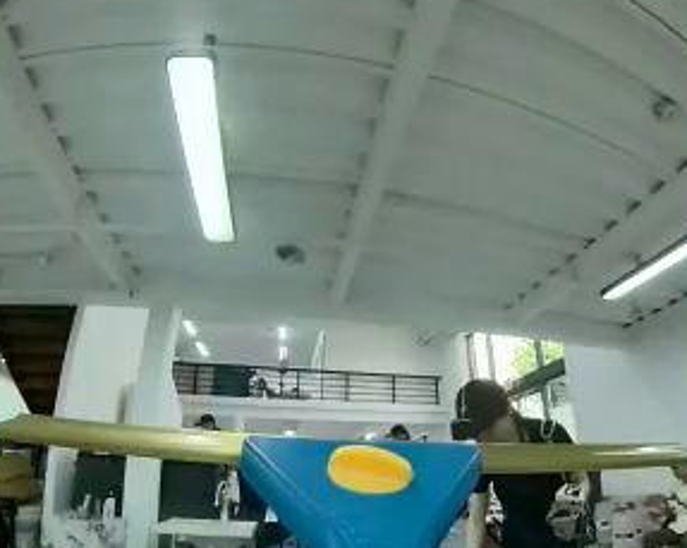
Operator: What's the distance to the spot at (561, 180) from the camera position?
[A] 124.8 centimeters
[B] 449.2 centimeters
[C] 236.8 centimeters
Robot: [C] 236.8 centimeters
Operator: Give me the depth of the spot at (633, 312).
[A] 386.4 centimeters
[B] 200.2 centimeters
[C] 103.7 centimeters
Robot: [A] 386.4 centimeters
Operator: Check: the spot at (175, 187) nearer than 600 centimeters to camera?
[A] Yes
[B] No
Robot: [A] Yes
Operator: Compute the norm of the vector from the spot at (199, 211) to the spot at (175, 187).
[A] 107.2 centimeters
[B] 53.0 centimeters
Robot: [B] 53.0 centimeters
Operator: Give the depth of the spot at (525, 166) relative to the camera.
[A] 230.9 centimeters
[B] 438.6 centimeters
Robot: [A] 230.9 centimeters
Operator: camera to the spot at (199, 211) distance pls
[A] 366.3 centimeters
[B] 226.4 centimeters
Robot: [B] 226.4 centimeters
